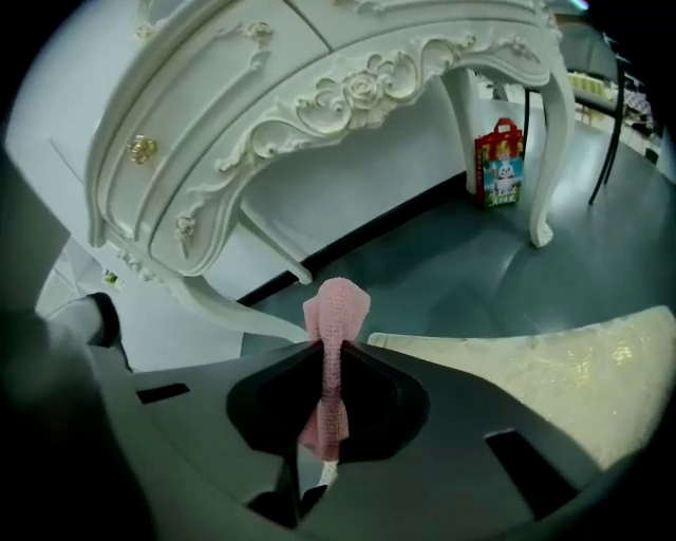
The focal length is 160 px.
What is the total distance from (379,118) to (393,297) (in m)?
0.549

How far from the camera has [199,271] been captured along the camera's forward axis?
0.207 metres

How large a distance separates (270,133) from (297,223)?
0.559 m

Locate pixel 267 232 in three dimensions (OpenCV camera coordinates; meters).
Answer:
(-0.300, -0.141, 0.666)

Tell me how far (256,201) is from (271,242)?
0.589ft

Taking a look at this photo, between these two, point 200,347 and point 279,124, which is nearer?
point 279,124

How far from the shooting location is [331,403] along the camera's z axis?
0.306 feet

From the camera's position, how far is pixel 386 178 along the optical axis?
56.9 cm

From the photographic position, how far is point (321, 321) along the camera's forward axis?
10.7cm

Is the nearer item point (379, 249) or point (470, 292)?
point (470, 292)

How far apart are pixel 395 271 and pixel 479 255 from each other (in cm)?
32.2

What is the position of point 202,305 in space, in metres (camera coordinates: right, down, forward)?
(-0.288, 0.089, 0.280)

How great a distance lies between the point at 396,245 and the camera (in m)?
0.684

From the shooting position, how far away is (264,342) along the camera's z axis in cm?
80.7

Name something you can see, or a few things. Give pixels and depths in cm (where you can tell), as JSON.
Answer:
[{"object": "cloth", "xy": [335, 308], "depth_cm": 10.8}, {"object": "red gift bag", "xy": [500, 161]}, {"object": "seat", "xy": [548, 369]}]

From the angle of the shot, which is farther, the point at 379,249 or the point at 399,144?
the point at 379,249

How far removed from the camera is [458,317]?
411 millimetres

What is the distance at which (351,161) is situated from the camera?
0.511 meters
